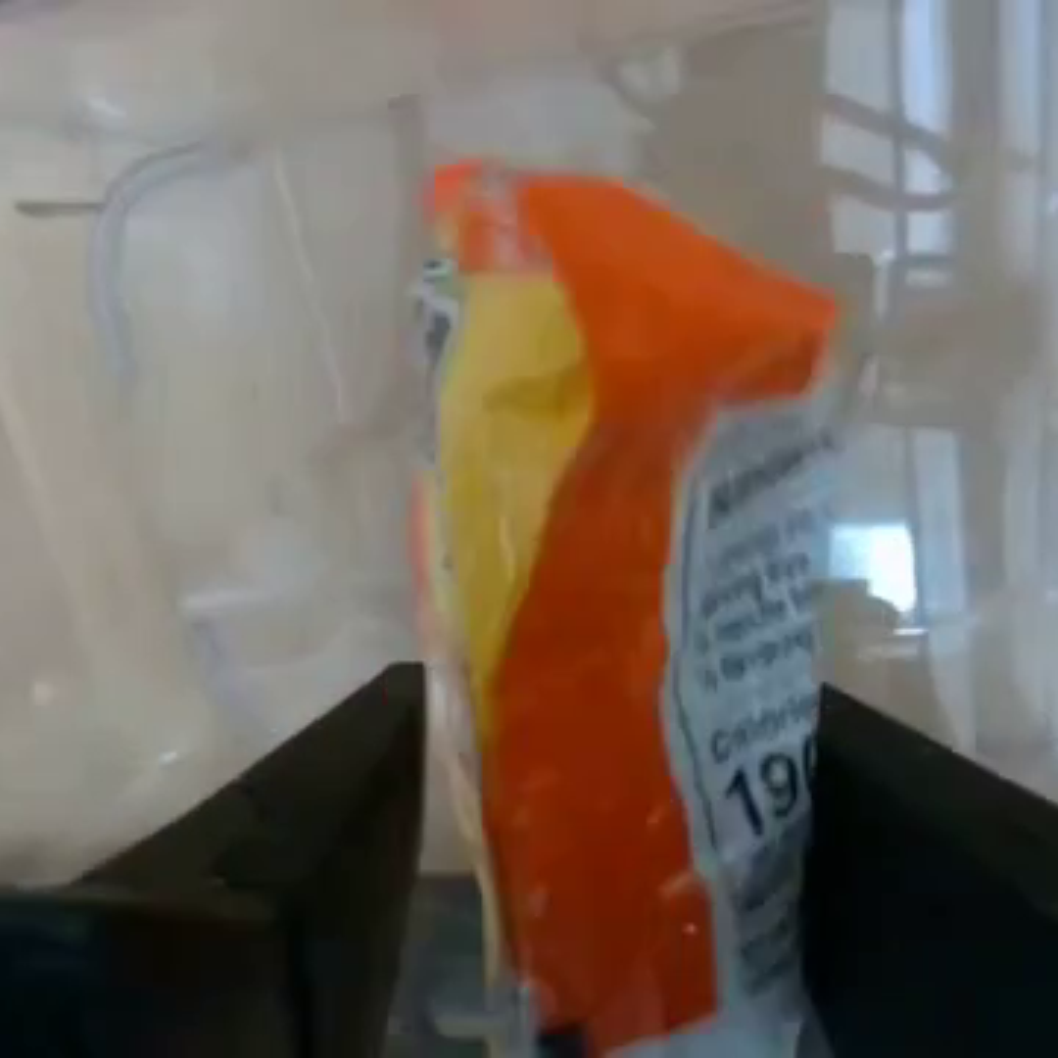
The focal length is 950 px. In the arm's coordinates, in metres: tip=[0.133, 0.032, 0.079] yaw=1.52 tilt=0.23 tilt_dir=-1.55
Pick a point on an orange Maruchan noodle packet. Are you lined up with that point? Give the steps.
Orange Maruchan noodle packet: at (615, 733)
Where the gripper would land: (579, 694)
Offset right in the image ≈ 0.006 m
Offset up in the image ≈ 0.017 m (measured in the arm's xy plane; from this camera angle, the point appears below the landing spot)
Image right, in the arm's axes = (cos(yaw), sin(yaw)) = (cos(1.52), sin(1.52)) = (0.051, 0.999)
Image up, in the arm's axes = (-sin(yaw), cos(yaw)) = (-0.999, 0.051)
Move = offset right × image right + offset up × image up = 0.006 × (0.051, 0.999) + 0.017 × (-0.999, 0.051) = (-0.017, 0.007) m
Target = tip + move = (0.133, 0.032) + (-0.017, 0.007) = (0.116, 0.039) m
Distance to move = √((-0.017)² + 0.007²) = 0.018 m
Lined up (within 0.02 m)? 0.018 < 0.02, so yes
